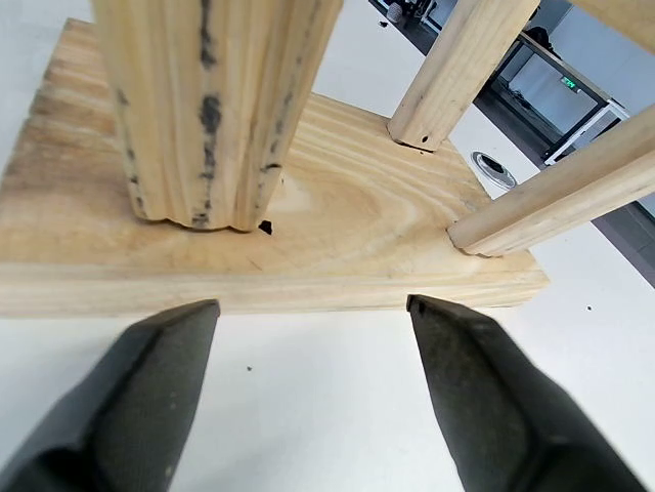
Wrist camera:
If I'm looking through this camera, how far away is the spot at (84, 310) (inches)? 4.1 in
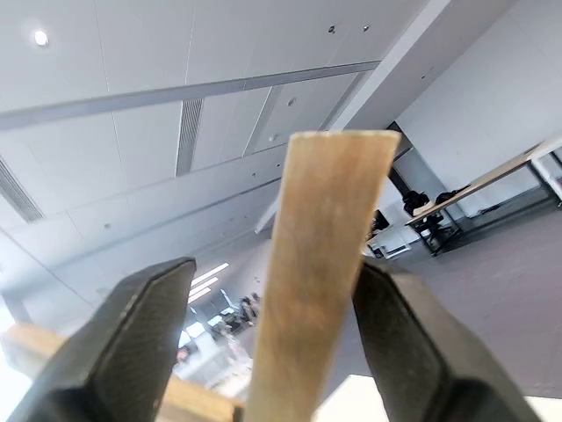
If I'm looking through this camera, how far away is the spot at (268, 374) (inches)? 3.4 in
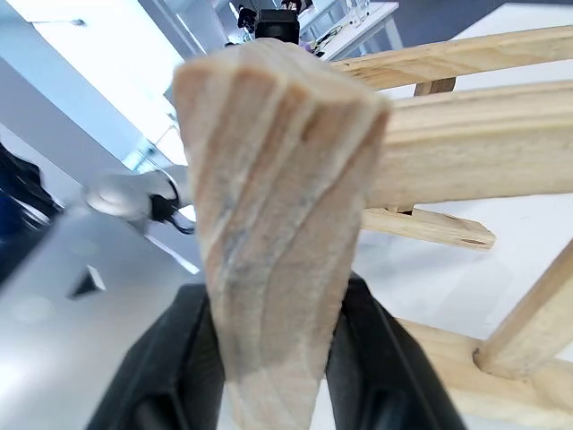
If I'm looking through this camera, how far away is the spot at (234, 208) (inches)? 2.3 in
